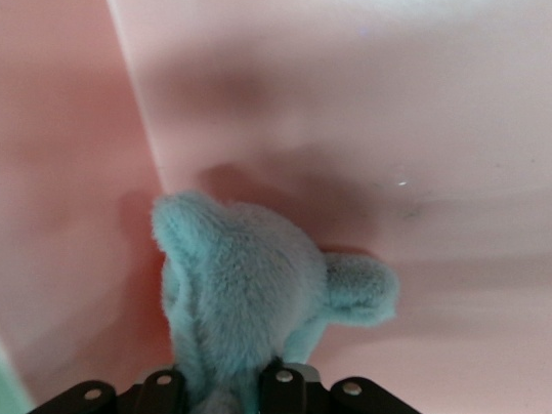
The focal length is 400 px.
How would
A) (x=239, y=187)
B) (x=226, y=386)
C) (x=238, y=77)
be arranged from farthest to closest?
(x=239, y=187) > (x=238, y=77) > (x=226, y=386)

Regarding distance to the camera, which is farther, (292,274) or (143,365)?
(143,365)

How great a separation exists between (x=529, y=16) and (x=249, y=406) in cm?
15.5

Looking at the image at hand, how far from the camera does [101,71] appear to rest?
156 millimetres

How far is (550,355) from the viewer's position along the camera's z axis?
19.2 centimetres

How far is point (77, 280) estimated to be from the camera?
0.469 ft

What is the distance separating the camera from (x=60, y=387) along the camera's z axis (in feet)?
0.443

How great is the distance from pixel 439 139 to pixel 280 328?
0.311ft

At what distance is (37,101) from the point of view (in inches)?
5.02

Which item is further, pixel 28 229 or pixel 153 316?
pixel 153 316

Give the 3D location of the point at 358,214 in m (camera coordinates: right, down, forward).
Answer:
(0.037, 0.003, 0.179)

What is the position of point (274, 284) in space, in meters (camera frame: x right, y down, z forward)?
(0.000, 0.027, 0.138)

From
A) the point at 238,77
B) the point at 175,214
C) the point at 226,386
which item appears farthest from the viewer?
the point at 238,77

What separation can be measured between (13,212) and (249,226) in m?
0.077

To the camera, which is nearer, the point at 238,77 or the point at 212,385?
the point at 212,385

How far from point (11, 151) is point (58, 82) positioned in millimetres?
33

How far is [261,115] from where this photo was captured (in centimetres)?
16.7

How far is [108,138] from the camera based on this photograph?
0.160 m

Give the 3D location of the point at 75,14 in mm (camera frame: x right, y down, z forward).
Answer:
(-75, -72, 143)

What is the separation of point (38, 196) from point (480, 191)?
6.51 inches

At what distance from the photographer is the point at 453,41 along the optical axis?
5.54 inches

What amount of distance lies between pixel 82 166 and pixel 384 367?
0.181 meters

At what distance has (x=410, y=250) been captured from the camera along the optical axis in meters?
0.181
